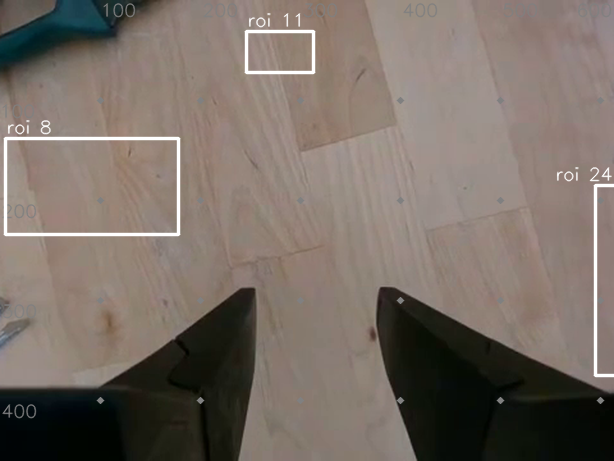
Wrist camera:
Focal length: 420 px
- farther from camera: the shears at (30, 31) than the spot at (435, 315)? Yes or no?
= yes
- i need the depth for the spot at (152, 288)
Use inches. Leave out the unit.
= 8
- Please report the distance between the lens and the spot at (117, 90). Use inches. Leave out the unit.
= 8
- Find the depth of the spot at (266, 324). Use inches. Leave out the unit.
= 8
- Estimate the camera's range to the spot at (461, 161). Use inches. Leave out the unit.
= 8
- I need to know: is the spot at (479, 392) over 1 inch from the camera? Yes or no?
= yes
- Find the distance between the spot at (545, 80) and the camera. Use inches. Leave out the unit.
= 8
